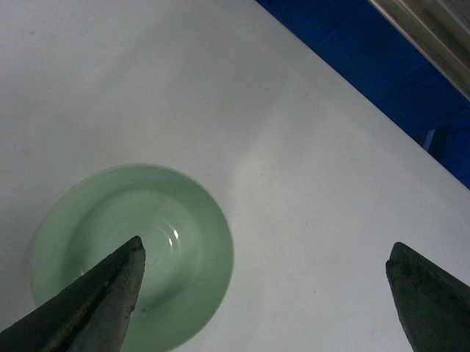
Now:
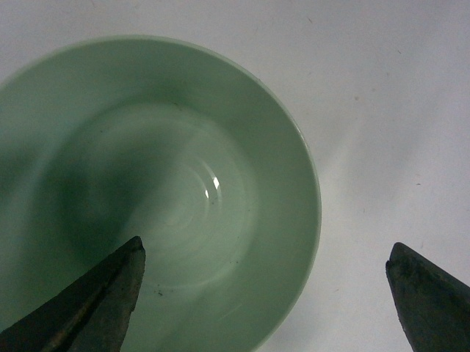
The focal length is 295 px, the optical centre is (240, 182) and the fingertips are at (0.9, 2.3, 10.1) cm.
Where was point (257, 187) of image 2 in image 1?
[202, 236]
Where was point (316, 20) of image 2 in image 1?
[233, 130]
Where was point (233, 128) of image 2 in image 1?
[185, 201]
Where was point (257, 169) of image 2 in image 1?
[201, 225]
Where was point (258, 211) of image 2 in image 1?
[203, 251]
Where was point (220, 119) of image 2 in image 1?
[177, 196]
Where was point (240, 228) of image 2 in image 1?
[193, 263]
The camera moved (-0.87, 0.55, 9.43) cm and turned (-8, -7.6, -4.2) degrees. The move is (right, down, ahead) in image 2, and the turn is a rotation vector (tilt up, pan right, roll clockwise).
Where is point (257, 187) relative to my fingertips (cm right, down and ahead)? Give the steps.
In image 1: (202, 236)
Lens distortion: small
Corrected for the turn = (202, 236) rotated by (8, 7.6, 4.2) degrees = (239, 192)
Parallax in x = 239 − 257 = -18 px
Pixels from centre = 239 − 240 = -1 px
Depth = (focal length × move right − pixels from centre × move ahead) ÷ parallax = (295 × (-0.87) − (-1) × 9.43) ÷ (-18) = (-256.65 − (-9.43)) ÷ (-18) = -247.22 ÷ (-18) = 13.7 cm
Right of the camera = (x − centre x) × depth ÷ focal length = (257 − 240) × 13.7 ÷ 295 = 0.8 cm
Down from the camera = (y − centre y) × depth ÷ focal length = (187 − 182) × 13.7 ÷ 295 = 0.2 cm
Offset = (right, down, depth) − fingertips = (0.8, 0.2, 13.7) − (0.9, 2.3, 10.1) = (-0.1, -2.1, 3.6) cm
Is that point where the fingertips would close? no
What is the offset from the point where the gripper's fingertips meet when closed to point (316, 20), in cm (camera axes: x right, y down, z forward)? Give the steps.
In image 1: (233, 130)
Lens distortion: small
Corrected for the turn = (233, 130) rotated by (8, 7.6, 4.2) degrees = (278, 87)
Parallax in y = 87 − 20 = 67 px
Pixels from centre = 87 − 182 = -95 px
Depth = (focal length × move down − pixels from centre × move ahead) ÷ parallax = (295 × 0.55 − (-95) × 9.43) ÷ 67 = (162.25 − (-895.85)) ÷ 67 = 1058.1 ÷ 67 = 15.8 cm
Right of the camera = (x − centre x) × depth ÷ focal length = (316 − 240) × 15.8 ÷ 295 = 4.1 cm
Down from the camera = (y − centre y) × depth ÷ focal length = (20 − 182) × 15.8 ÷ 295 = -8.7 cm
Offset = (right, down, depth) − fingertips = (4.1, -8.7, 15.8) − (0.9, 2.3, 10.1) = (3.2, -11.0, 5.7) cm
Is that point where the fingertips would close? no
